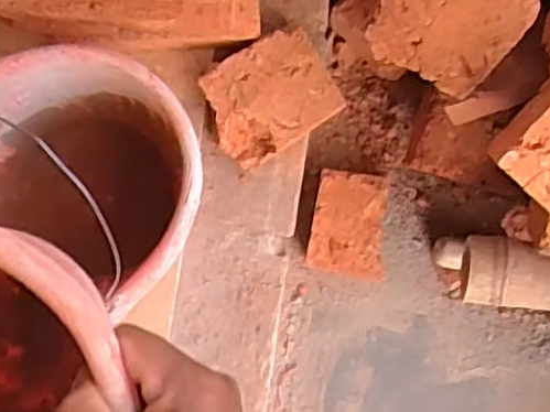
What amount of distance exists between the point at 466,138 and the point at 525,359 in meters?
0.27

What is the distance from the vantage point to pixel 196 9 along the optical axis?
1.942ft

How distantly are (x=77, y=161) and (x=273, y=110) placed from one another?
0.649ft

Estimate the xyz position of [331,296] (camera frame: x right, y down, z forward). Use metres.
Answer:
(0.060, 0.097, 0.795)

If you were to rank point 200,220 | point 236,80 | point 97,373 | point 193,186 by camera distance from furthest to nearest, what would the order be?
point 200,220
point 236,80
point 193,186
point 97,373

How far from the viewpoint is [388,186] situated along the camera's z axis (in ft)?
2.51

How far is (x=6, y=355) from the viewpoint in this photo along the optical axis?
0.50 m

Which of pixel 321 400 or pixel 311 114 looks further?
pixel 321 400

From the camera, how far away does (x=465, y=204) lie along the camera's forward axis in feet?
2.57

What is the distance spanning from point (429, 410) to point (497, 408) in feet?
0.24

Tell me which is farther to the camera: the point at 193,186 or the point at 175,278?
the point at 175,278

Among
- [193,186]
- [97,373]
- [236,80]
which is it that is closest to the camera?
[97,373]

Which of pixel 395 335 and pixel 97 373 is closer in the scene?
pixel 97 373

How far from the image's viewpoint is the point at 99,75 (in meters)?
0.59

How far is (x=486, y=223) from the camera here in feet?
2.56

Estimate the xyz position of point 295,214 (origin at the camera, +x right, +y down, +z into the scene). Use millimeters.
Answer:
(21, 8, 751)

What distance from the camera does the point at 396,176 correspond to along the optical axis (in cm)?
78.1

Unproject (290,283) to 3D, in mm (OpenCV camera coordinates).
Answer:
(16, 83, 790)

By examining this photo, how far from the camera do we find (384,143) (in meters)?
0.78

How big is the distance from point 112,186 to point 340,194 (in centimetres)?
22.5

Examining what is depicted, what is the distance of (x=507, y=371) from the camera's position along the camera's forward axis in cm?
79.1

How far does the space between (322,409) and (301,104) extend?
0.34 meters

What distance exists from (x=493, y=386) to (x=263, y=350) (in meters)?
0.25
